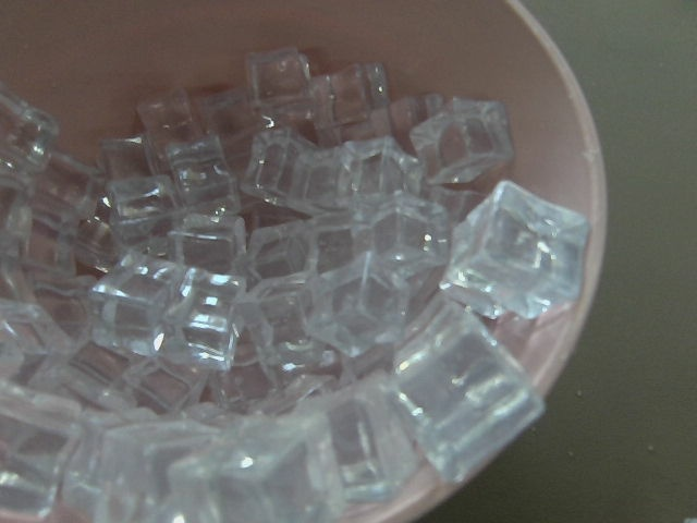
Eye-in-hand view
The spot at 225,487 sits 11 cm from the camera.
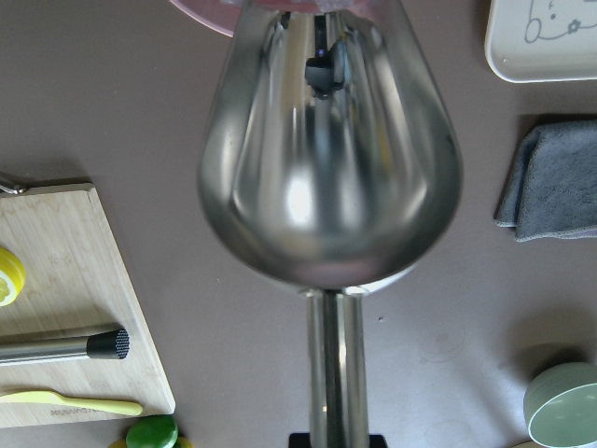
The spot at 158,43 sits 34 cm from the camera.
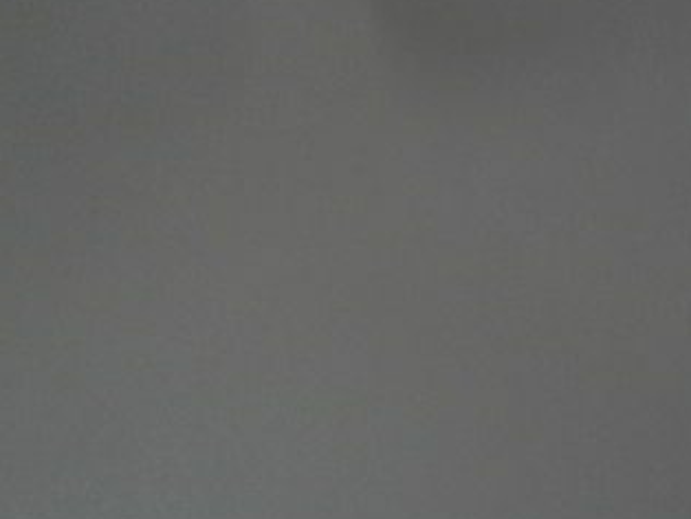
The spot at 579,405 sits 36 cm from the camera.
